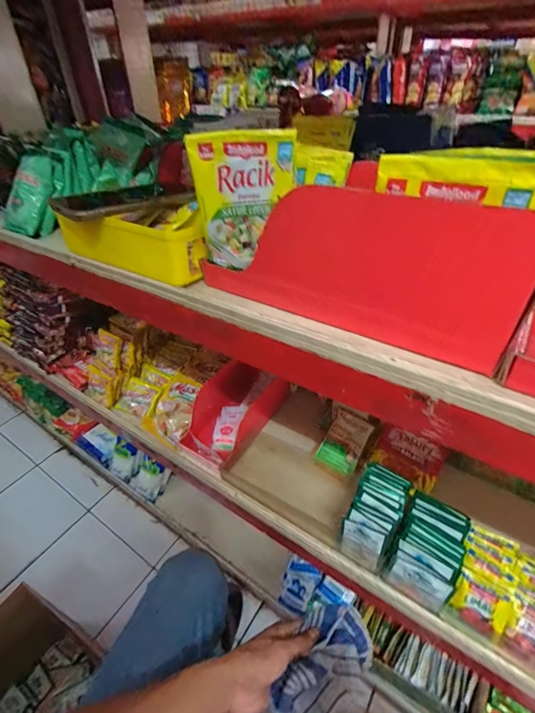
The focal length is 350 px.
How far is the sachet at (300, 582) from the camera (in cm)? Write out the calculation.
Edge pixels: (308, 562), (286, 610)
Actual size ≈ 12.5 cm
Apparent size = √((308 - 286)² + (610 - 562)²) = 53 px
Distance from the camera = focal length × actual size / apparent size = 350 × 12.5 / 53 = 82.5 cm
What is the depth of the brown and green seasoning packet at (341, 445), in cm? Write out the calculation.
Edge pixels: (358, 414), (330, 471)
Actual size ≈ 12.2 cm
Apparent size = √((358 - 330)² + (471 - 414)²) = 64 px
Distance from the camera = focal length × actual size / apparent size = 350 × 12.2 / 64 = 66.7 cm
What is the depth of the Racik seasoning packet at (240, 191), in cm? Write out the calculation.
Edge pixels: (240, 129), (240, 270)
Actual size ≈ 13.4 cm
Apparent size = 270 - 129 = 141 px
Distance from the camera = focal length × actual size / apparent size = 350 × 13.4 / 141 = 33.3 cm
